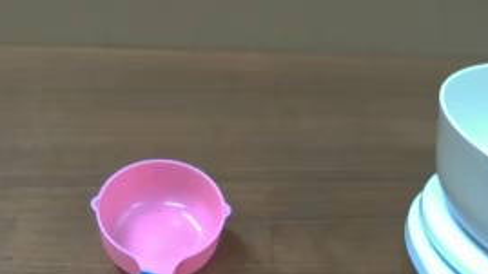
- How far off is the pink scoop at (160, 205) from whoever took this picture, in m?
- 0.369 meters
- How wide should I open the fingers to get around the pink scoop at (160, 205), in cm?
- 7.6 centimeters
